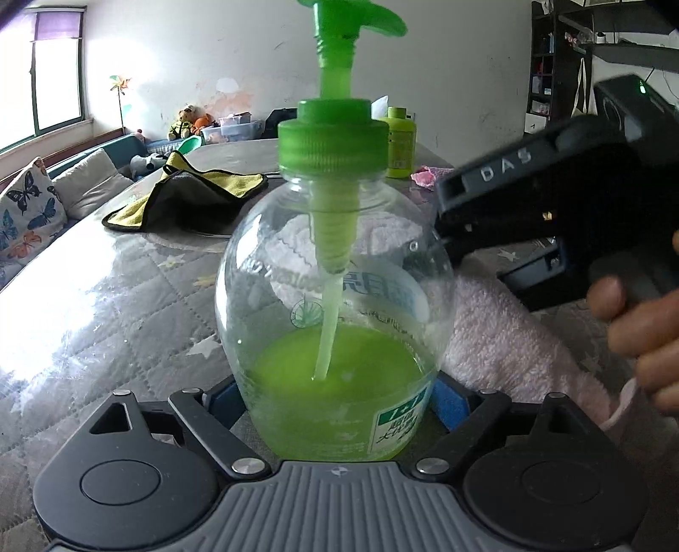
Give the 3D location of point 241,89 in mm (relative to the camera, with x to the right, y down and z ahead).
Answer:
(-809, -1675, 2035)

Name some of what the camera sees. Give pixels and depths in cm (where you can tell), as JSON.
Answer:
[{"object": "pink cloth", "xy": [429, 174]}, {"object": "pale pink towel", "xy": [509, 344]}, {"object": "clear soap bottle", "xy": [335, 323]}, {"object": "quilted star-patterned table", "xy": [106, 306], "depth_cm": 21.3}, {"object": "butterfly cushion", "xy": [26, 212]}, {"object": "small green bottle", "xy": [399, 145], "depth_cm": 45.6}]

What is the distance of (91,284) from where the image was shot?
23.9cm

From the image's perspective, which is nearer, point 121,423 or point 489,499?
point 489,499

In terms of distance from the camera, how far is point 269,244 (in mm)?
82

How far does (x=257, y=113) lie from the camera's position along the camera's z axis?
2.166 metres

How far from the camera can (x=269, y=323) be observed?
81mm

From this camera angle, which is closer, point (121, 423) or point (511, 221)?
point (121, 423)

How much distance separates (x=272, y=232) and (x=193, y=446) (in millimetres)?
61

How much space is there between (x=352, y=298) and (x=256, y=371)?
3.4 centimetres

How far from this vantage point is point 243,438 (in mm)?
132

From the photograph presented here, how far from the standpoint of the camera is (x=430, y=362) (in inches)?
3.58

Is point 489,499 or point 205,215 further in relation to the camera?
point 205,215

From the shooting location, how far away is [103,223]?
0.354 metres

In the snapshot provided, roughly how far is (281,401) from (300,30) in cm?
266.2

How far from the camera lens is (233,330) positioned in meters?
0.085

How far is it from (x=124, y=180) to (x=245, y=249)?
228.1 cm

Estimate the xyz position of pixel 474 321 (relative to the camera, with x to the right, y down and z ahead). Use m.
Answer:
(0.056, 0.010, 0.127)
